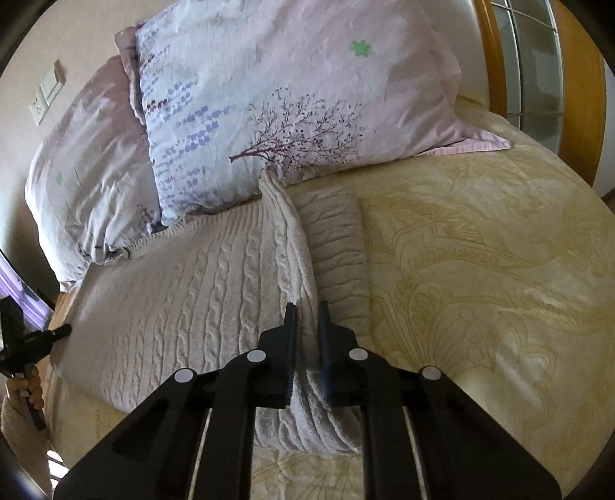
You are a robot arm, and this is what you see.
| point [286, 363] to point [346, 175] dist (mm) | 211 |
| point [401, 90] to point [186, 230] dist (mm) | 286 |
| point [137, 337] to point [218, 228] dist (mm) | 139 |
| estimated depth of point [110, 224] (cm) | 29.0 |
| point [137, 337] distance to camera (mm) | 155 |
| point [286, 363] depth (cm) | 7.8 |
